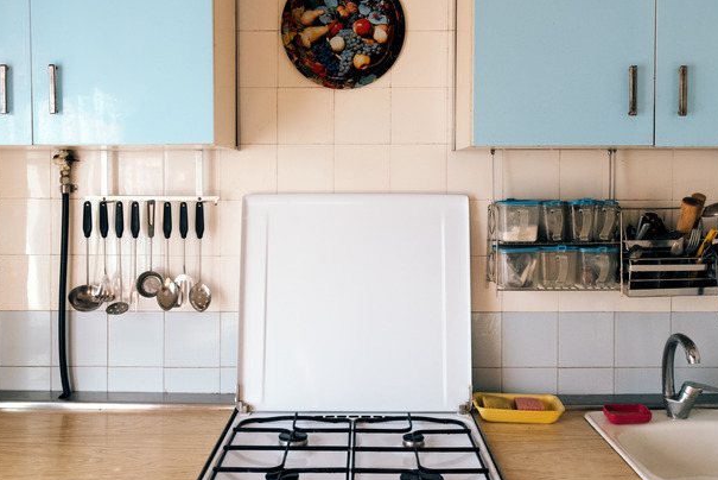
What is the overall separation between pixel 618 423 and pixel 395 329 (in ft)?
2.21

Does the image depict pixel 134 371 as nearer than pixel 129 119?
No

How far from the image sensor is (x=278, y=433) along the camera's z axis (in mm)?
1757

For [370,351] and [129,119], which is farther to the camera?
[370,351]

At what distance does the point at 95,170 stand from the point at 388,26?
998mm

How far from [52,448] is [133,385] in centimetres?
38

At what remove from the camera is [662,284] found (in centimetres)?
183

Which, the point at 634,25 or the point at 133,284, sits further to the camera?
the point at 133,284

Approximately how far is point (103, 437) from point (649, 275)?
1.57 m

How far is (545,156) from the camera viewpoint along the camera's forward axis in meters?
1.99

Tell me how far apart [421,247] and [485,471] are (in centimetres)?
67

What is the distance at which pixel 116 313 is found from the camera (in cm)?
195

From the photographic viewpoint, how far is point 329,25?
1922 mm

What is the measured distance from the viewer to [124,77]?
158 cm

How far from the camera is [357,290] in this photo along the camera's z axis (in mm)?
1921

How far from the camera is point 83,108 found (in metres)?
1.58

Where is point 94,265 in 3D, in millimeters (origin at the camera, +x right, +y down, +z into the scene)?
(-827, 80, 1986)

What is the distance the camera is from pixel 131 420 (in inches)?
73.1

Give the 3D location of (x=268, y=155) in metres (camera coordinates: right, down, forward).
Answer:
(-0.28, -0.26, 1.97)

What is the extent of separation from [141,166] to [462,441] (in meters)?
1.23

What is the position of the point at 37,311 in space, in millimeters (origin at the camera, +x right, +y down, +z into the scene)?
(-1012, 226, 1998)
